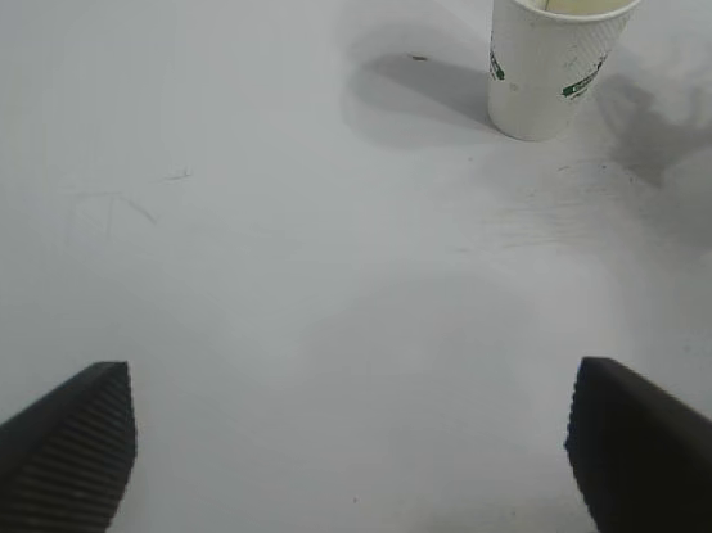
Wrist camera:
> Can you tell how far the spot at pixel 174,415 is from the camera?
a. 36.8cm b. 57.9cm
a
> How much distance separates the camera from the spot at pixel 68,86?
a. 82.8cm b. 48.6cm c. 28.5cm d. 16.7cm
b
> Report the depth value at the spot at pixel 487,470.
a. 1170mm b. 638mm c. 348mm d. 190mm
c
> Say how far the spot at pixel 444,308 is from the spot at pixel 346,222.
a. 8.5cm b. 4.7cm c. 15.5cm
a
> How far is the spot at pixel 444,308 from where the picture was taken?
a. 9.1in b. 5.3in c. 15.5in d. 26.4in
c
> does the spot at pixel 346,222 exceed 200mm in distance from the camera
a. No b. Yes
b
